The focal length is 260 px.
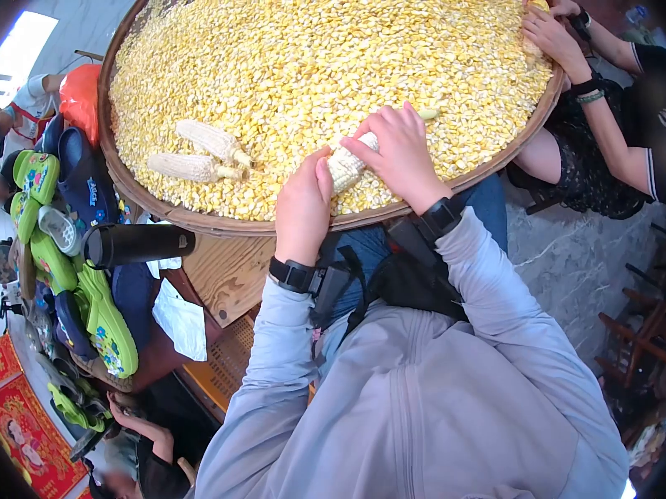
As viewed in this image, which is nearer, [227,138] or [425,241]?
[425,241]

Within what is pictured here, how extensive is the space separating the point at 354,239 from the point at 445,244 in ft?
0.626

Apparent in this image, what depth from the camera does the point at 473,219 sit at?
0.875ft

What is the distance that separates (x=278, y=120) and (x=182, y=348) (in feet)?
1.827

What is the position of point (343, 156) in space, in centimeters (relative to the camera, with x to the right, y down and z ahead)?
(1.3, -12.0, 31.4)

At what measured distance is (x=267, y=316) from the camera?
0.318m

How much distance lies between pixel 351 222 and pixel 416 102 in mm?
211

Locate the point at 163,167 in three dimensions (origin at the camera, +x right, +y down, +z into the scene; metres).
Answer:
(-0.311, -0.147, 0.372)

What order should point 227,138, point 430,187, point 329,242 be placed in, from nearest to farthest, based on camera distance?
point 430,187
point 227,138
point 329,242

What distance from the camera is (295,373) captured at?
1.035ft

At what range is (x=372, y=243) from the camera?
0.461m

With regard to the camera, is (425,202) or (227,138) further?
(227,138)

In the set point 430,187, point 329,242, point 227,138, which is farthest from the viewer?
point 329,242

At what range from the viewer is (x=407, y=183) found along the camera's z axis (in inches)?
10.99

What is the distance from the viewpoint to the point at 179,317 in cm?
51.6

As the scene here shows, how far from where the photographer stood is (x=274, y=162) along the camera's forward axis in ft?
1.248

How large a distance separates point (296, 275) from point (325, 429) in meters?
0.177

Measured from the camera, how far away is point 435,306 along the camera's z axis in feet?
1.206

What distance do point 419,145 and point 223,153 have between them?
0.284 metres

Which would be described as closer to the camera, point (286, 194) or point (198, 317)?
point (286, 194)

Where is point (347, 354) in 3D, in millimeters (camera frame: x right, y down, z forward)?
(17, 130, 297)

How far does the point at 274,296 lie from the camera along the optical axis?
1.028ft

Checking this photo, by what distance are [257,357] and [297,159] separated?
297 mm
